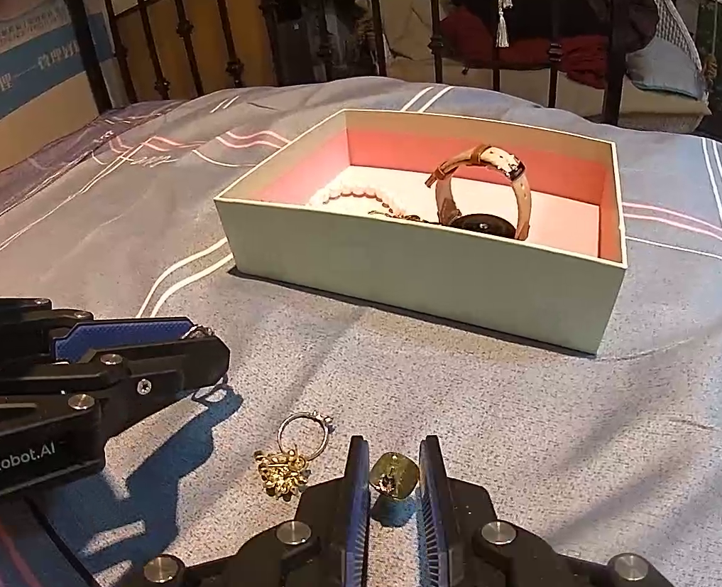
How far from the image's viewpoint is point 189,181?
0.343 metres

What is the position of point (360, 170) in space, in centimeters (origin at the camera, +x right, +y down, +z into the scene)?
(-0.1, -9.6, 33.2)

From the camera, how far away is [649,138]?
340 mm

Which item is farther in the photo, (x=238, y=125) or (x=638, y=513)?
(x=238, y=125)

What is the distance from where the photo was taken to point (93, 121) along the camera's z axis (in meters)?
0.752

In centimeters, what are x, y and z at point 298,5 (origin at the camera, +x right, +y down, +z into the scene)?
(-22.9, -99.7, 126.1)

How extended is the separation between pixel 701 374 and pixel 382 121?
0.261m

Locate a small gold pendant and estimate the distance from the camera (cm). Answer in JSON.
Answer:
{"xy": [392, 477], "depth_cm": 11.9}

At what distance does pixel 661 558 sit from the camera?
0.089m

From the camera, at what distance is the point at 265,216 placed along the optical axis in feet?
0.686

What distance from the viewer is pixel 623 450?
0.124 meters

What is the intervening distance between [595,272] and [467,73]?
4.046 ft

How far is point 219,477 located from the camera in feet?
0.468

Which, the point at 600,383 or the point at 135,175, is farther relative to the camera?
the point at 135,175

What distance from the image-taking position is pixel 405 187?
30.2cm

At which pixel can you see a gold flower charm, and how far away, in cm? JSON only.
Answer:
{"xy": [282, 473], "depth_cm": 14.0}

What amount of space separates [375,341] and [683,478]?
5.33 inches

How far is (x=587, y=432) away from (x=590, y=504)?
31 mm

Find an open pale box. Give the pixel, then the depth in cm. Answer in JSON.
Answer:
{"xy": [412, 275], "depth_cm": 19.1}

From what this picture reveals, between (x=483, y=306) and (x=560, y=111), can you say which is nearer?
(x=483, y=306)

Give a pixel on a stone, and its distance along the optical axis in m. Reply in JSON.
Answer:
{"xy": [305, 431], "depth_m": 0.155}

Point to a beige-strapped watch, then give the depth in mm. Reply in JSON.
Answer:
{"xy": [483, 189], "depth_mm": 292}
